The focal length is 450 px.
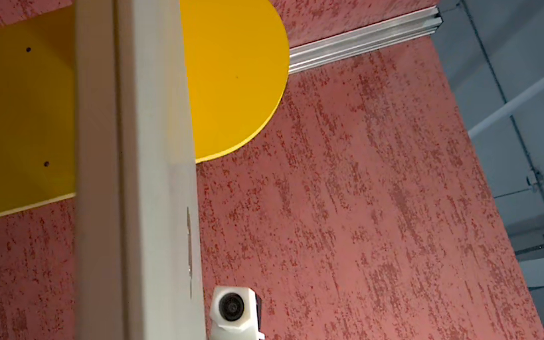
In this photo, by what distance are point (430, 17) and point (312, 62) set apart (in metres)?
0.224

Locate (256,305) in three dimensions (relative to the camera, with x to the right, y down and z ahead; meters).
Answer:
(-0.015, 0.106, 0.375)

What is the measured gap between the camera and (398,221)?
0.903 metres

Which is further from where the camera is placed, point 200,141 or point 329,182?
point 329,182

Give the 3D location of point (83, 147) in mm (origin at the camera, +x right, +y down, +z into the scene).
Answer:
(-26, -3, 57)

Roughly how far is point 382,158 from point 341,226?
145mm

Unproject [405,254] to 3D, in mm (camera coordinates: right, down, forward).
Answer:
(225, 145, 889)

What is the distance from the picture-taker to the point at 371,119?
95.0 cm

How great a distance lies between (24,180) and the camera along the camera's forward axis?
0.421m

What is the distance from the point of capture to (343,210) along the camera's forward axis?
2.944ft

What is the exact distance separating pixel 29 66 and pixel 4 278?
0.523m

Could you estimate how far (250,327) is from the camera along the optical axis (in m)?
0.363

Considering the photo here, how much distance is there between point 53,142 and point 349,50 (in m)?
0.666

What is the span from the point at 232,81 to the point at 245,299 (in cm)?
21.2

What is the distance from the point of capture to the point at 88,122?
0.190 ft

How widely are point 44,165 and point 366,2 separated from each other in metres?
0.638

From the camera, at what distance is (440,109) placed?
0.970 metres

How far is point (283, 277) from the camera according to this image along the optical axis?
85.1cm

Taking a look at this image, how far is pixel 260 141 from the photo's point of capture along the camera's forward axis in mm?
914
